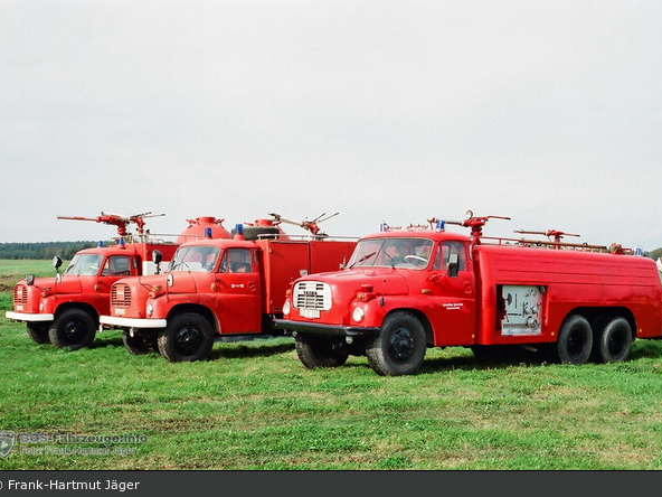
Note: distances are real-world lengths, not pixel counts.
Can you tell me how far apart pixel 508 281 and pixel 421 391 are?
135 inches

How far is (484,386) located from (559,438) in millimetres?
3073

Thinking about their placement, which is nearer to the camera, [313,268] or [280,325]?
[280,325]

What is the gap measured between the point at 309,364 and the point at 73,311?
283 inches

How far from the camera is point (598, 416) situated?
8698mm

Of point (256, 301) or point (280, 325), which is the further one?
point (256, 301)

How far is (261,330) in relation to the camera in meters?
15.2

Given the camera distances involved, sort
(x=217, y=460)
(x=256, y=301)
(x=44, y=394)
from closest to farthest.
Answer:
(x=217, y=460) → (x=44, y=394) → (x=256, y=301)

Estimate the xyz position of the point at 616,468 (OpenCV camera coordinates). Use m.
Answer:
(2.54, 1.95, 6.38)

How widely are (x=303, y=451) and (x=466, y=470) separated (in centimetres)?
158

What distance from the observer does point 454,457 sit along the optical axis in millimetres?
6729

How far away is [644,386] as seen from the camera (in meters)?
10.6

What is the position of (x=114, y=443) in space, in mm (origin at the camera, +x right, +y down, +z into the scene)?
(-2145, 1935, 7124)

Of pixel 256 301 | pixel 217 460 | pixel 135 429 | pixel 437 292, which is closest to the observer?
pixel 217 460

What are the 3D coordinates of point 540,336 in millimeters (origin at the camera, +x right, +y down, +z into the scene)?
(3803, 1593, 13025)

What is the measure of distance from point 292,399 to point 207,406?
1.15 metres

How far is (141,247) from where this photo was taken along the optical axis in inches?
695

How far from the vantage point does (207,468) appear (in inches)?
248

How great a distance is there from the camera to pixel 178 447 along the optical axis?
275 inches

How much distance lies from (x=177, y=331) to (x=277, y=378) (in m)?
3.45

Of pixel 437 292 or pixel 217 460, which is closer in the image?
pixel 217 460

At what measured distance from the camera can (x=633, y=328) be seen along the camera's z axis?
14850 millimetres

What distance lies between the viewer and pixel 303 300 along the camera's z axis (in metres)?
11.8
